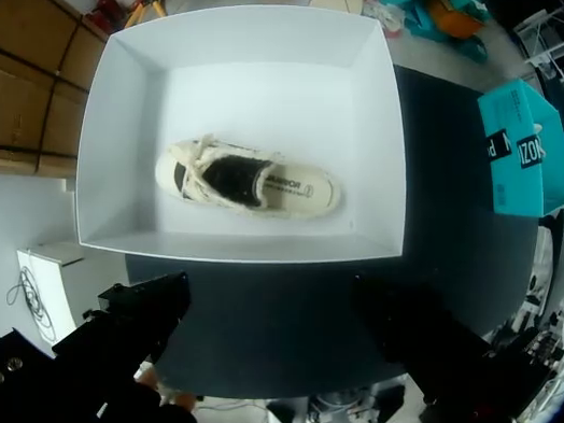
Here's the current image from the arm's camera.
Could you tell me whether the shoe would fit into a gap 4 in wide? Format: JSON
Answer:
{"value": true}
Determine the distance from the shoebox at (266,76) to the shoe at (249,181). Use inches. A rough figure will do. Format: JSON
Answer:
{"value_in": 8}
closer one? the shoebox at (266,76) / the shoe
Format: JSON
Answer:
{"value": "shoe"}
